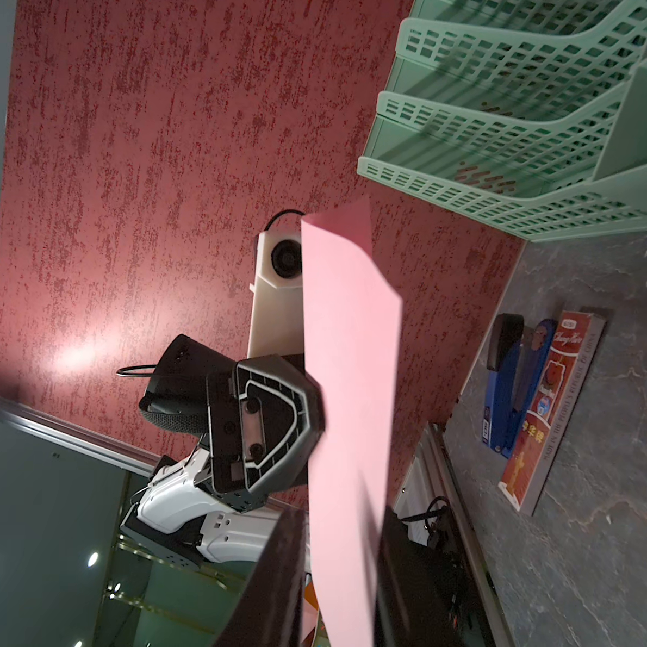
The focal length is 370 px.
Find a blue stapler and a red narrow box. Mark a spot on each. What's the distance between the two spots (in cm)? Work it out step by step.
Blue stapler: pixel (521, 387), depth: about 41.4 cm
Red narrow box: pixel (549, 408), depth: about 36.5 cm
Offset in the image plane: about 1.1 cm
Depth offset = 41.4 - 36.5 = 4.9 cm
Distance = sqrt(offset in the image plane^2 + depth offset^2) = sqrt(1.1^2 + 4.9^2) = 5.0 cm
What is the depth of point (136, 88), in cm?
64.7
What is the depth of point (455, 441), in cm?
59.4
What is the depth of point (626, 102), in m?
0.27
